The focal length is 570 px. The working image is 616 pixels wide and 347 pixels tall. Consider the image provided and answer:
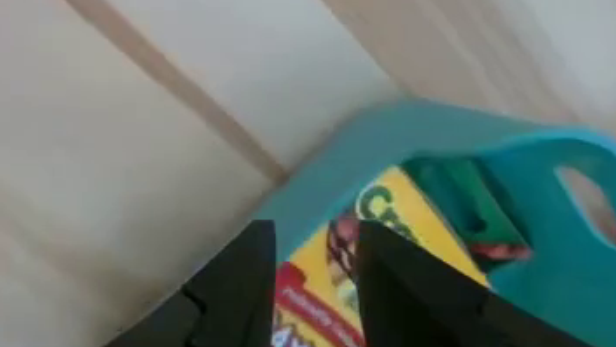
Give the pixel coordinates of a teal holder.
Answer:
(576, 285)

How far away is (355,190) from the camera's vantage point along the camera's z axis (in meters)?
0.125

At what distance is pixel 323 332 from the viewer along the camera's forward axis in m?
0.167

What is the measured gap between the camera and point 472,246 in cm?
17.1

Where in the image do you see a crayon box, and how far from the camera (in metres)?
(314, 342), 0.168 metres

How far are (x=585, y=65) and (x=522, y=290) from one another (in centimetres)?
7.2

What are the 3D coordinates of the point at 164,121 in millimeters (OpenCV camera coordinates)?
(-37, -14, 144)

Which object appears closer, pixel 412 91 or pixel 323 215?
pixel 323 215

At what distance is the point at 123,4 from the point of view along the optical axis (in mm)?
130

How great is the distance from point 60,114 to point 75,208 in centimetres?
2.6

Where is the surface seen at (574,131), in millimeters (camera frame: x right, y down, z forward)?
(50, -8, 110)

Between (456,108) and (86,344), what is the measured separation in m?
0.121

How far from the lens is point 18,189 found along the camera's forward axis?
138 millimetres

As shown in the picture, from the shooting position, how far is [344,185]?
12.9 cm

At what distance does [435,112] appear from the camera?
14.4 centimetres

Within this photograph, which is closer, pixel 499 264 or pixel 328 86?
pixel 328 86

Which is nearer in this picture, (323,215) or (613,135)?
(323,215)

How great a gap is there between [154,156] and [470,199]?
0.089 meters

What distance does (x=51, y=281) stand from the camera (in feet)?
0.494
